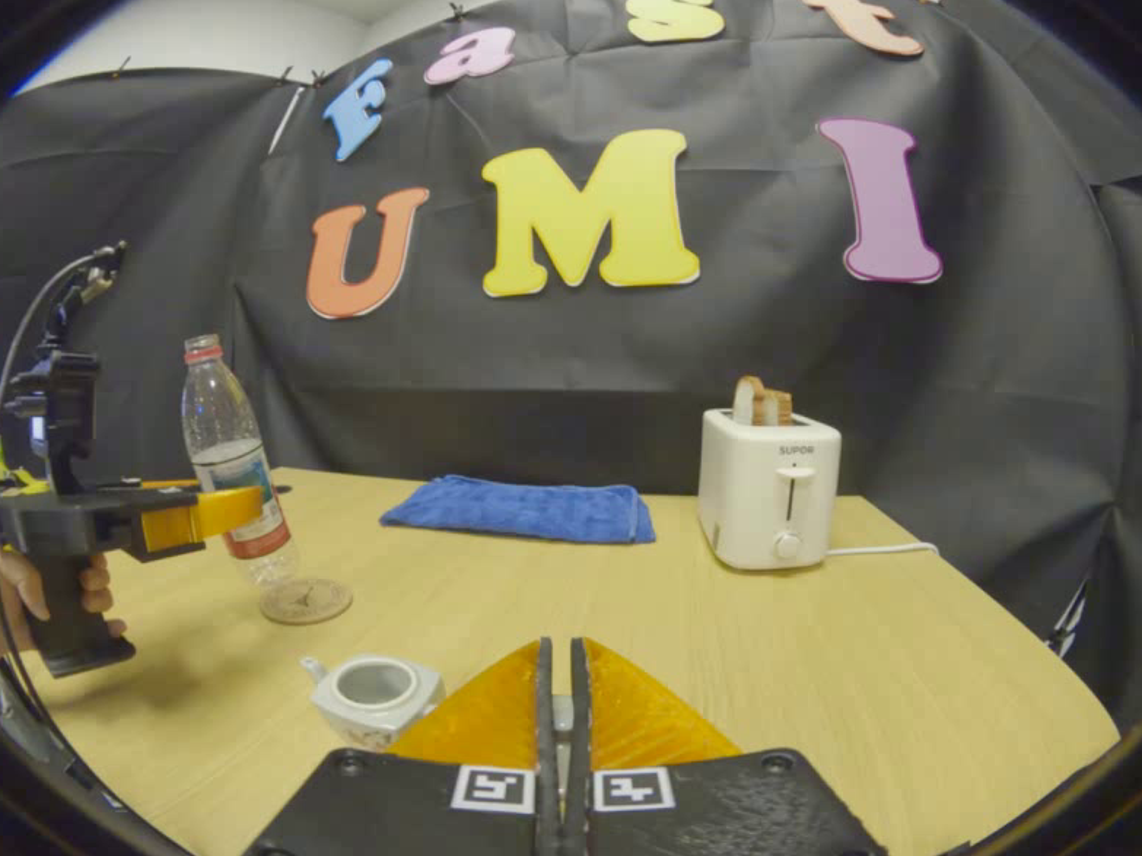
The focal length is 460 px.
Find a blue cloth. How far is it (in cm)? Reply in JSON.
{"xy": [559, 512], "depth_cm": 61.0}
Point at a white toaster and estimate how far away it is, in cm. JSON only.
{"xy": [767, 465], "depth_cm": 41.4}
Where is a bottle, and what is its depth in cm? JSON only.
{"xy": [222, 436], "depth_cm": 25.6}
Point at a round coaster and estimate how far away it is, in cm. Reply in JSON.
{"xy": [307, 600], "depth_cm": 37.0}
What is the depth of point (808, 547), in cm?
42.0
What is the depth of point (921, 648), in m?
0.254
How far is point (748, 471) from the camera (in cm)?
42.4
